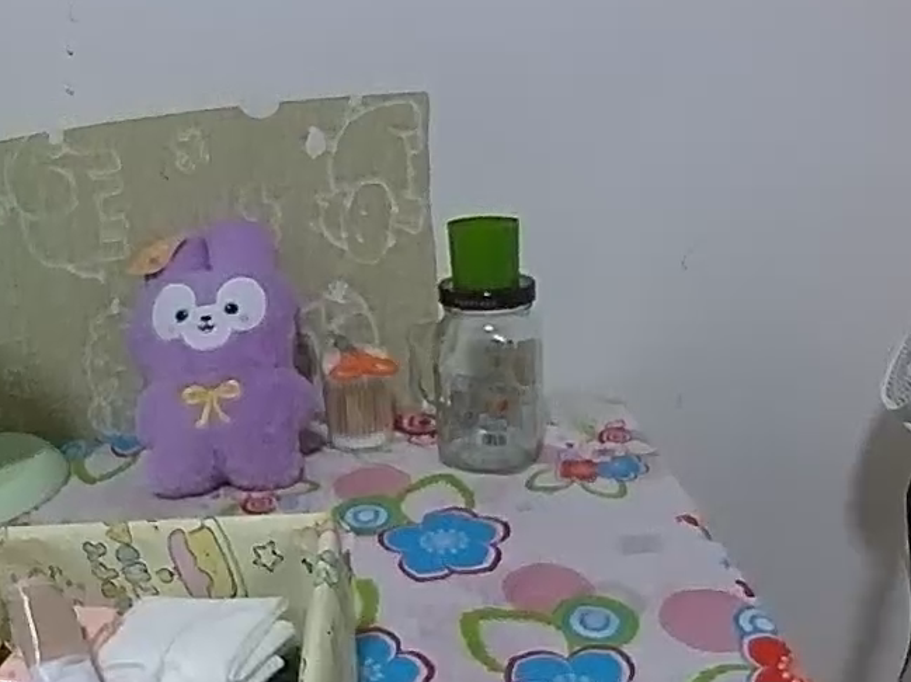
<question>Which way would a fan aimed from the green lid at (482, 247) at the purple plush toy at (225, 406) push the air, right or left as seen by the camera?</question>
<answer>left</answer>
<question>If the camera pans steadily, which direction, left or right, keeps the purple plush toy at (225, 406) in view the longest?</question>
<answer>left</answer>
